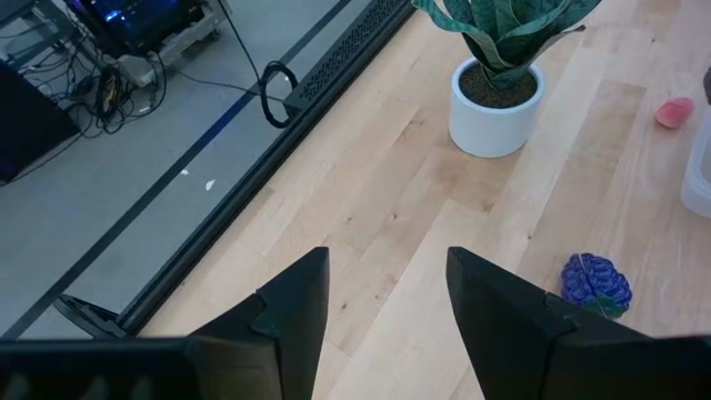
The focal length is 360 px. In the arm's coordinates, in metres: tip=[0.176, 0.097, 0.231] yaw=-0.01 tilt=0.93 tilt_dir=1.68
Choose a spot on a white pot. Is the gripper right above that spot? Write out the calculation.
White pot: pixel (490, 131)
Where the gripper would land: (413, 377)
Offset right in the picture ≈ 0.101 m
Offset up in the picture ≈ 0.229 m
Picture right, in the arm's axes = (cos(yaw), sin(yaw)) = (cos(-0.01), sin(-0.01)) = (1.000, -0.010)
Picture up, in the arm's axes = (-sin(yaw), cos(yaw)) = (0.010, 1.000)
Move = offset right × picture right + offset up × picture up = 0.101 × (1.000, -0.010) + 0.229 × (0.010, 1.000) = (0.103, 0.228) m
Target = tip + move = (0.176, 0.097) + (0.103, 0.228) = (0.279, 0.325) m
Length of the move = √(0.103² + 0.228²) = 0.250 m
Lined up (within 0.02 m)? 0.250 ≥ 0.02, so no
